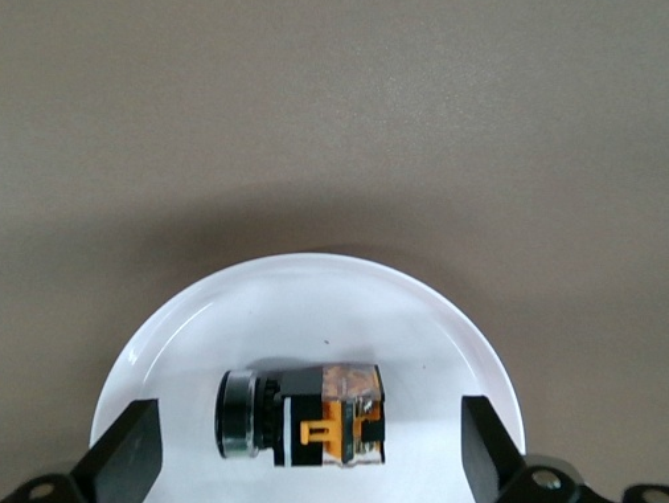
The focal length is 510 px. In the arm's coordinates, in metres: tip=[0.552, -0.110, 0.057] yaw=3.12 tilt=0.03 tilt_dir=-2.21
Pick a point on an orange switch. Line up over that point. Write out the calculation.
Orange switch: pixel (302, 416)
Where the gripper would land: (315, 343)
Error right in the picture ≈ -0.006 m
Error up in the picture ≈ -0.019 m
Picture right, in the arm's axes = (cos(yaw), sin(yaw)) = (cos(3.12), sin(3.12)) = (-1.000, 0.022)
Picture up, in the arm's axes = (-sin(yaw), cos(yaw)) = (-0.022, -1.000)
Move = error right × picture right + error up × picture up = -0.006 × (-1.000, 0.022) + (-0.019) × (-0.022, -1.000) = (0.006, 0.019) m
Target = tip + move = (0.552, -0.110) + (0.006, 0.019) = (0.558, -0.091) m
Length of the move = √(0.006² + 0.019²) = 0.01992 m
Lined up before moving (within 0.02 m)? 0.01992 < 0.02, so yes
